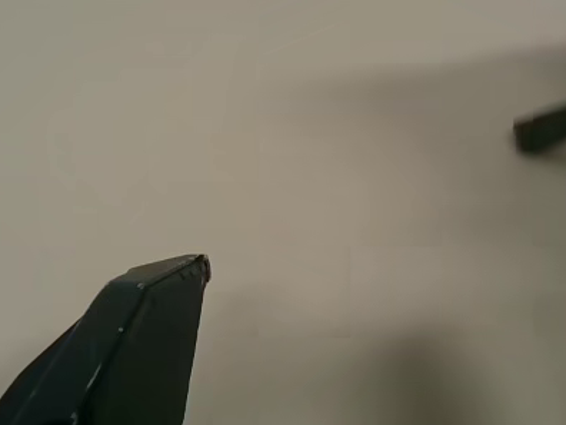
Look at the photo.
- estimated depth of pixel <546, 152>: 177 mm
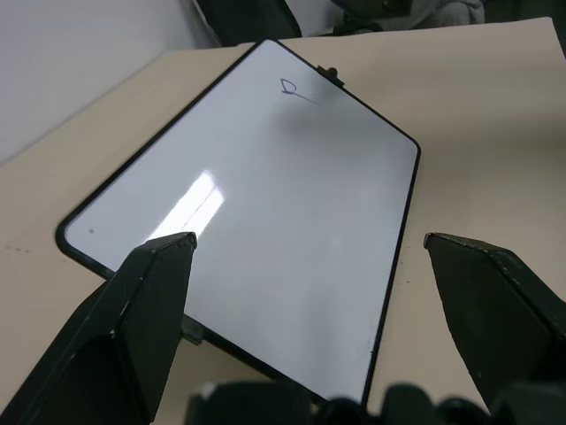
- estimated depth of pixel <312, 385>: 206 mm
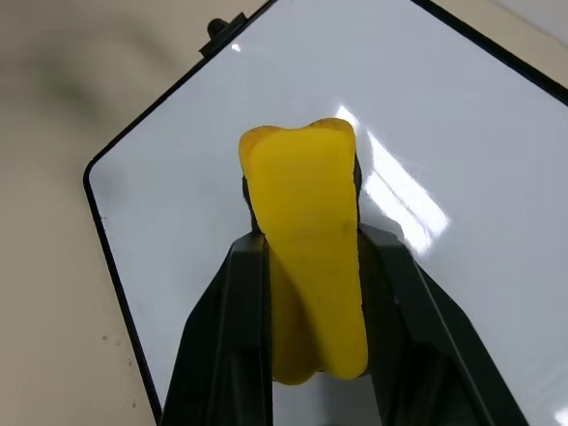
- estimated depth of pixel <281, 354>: 86 mm
